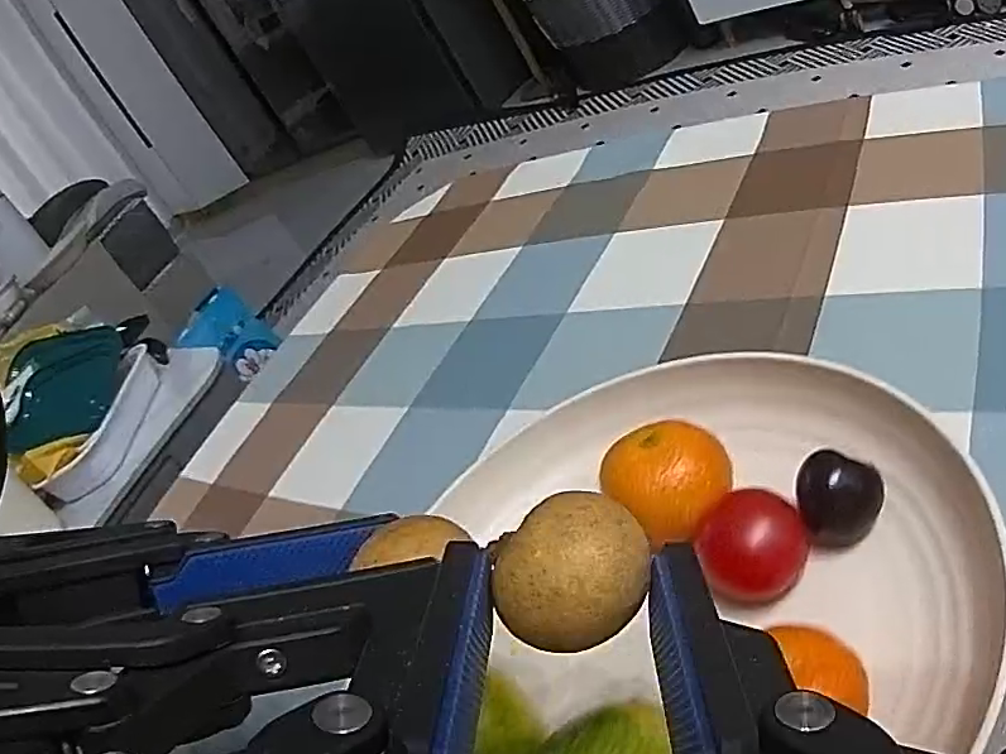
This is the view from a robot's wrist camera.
(1) Pulling the cream oval plate seen at 920,600 toward the side edge of the photo it's farthest from: left or right?
Solution: left
(2) To find the cream oval plate seen at 920,600 in a copy of this photo flipped top-to-bottom, should you look on the right or left?
Solution: right
